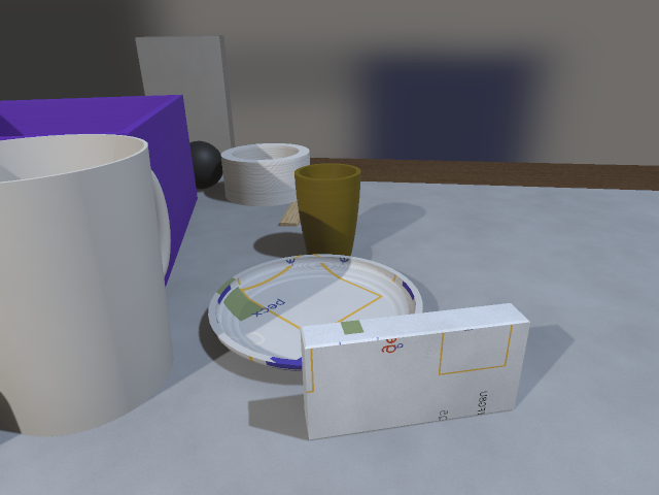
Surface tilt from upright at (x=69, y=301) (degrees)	3
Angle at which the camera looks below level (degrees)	24
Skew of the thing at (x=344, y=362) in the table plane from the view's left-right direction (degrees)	10
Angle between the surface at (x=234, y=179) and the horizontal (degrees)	90
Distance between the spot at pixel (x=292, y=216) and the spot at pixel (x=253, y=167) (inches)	3
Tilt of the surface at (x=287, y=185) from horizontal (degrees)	90
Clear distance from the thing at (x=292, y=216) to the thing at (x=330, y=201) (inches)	2
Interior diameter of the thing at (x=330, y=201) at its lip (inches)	2
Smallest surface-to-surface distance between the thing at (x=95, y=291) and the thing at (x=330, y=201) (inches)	4
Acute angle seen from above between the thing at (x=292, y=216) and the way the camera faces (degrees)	7
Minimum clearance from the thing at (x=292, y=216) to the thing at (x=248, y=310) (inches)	4
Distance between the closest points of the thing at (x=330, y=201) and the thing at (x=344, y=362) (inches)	6
